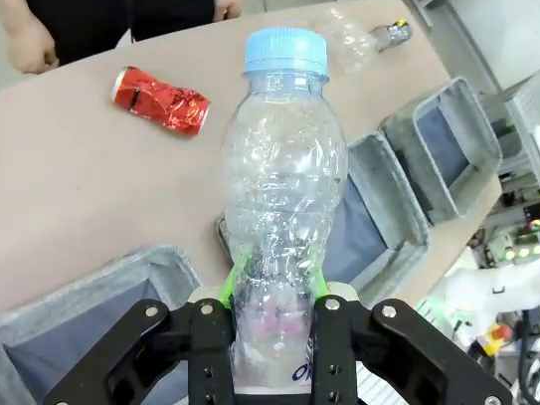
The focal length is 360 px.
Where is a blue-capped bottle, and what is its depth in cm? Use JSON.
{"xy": [285, 145], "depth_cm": 10.3}
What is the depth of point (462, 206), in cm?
61.3
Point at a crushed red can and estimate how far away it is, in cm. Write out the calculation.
Location: (179, 108)
Opposite edges: (152, 120), (167, 83)
Apparent size = sqrt((167 - 152)^2 + (120 - 83)^2) = 40 px
Real size ≈ 5.2 cm
Depth = focal length * real size / apparent size = 360 * 5.2 / 40 = 46.8 cm
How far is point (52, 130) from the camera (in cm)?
41.1
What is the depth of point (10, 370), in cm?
30.2
